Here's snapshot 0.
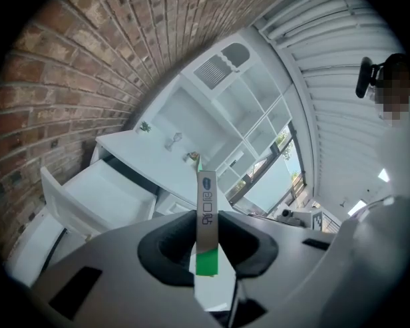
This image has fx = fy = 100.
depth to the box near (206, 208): 101 mm
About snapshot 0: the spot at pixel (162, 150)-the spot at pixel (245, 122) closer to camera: the spot at pixel (162, 150)
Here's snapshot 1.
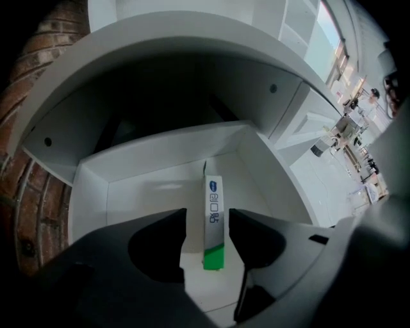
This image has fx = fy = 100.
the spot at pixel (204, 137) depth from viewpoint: 145 mm
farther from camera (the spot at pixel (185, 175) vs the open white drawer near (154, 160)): the spot at pixel (185, 175)
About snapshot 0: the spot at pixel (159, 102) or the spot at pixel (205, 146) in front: the spot at pixel (159, 102)
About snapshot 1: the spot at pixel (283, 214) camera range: 118 mm
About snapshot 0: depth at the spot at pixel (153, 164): 472 mm
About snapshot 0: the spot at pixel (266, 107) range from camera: 772 mm
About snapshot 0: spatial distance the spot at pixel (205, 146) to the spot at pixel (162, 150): 478 mm
